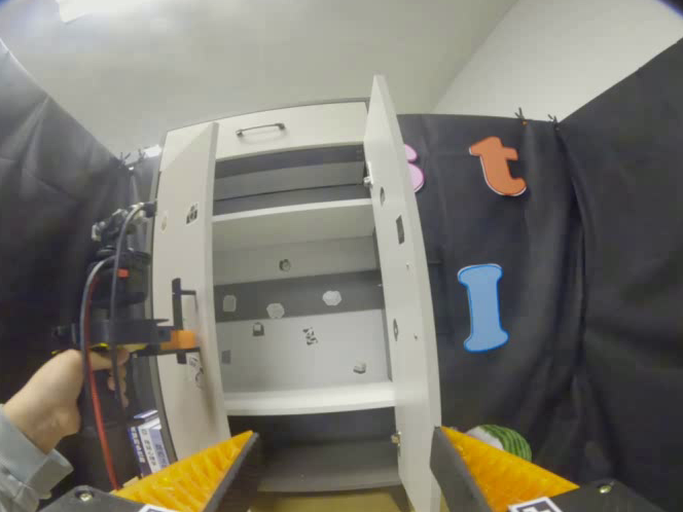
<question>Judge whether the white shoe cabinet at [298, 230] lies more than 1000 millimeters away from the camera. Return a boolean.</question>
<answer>false</answer>
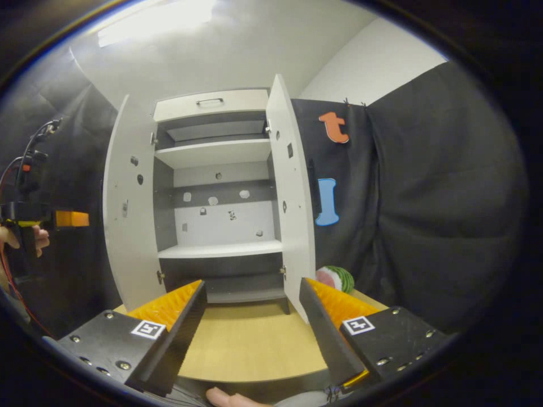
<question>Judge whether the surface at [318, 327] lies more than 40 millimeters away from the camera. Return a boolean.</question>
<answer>true</answer>
